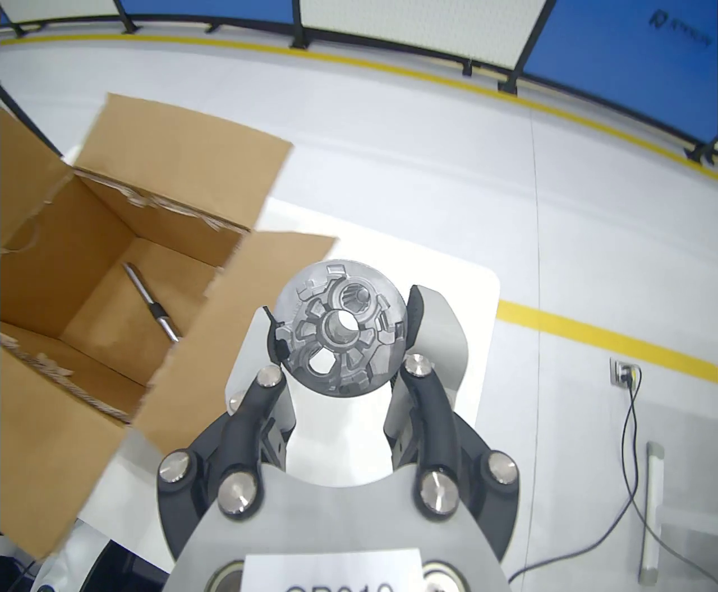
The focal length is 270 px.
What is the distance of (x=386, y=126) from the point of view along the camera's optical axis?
1.509 m

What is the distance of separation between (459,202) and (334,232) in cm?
105.7

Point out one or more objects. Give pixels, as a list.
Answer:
- disc [342,327]

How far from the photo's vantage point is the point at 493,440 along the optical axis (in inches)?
34.69

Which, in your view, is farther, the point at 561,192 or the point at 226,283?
the point at 561,192

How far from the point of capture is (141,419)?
0.787 feet

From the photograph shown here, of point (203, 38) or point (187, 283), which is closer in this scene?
point (187, 283)

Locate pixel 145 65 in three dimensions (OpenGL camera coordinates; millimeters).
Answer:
(-1365, 1572, -1654)

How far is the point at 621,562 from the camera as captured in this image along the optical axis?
75.9 centimetres

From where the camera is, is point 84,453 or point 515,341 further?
point 515,341

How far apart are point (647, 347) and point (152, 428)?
5.543ft

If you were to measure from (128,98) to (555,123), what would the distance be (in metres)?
2.240

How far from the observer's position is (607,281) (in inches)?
47.38

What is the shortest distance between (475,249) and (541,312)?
374 millimetres

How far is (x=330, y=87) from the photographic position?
63.97 inches

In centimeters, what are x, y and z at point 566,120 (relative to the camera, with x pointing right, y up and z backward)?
(142.6, 118.1, -164.4)

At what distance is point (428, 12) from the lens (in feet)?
4.909

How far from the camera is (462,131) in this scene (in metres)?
1.533
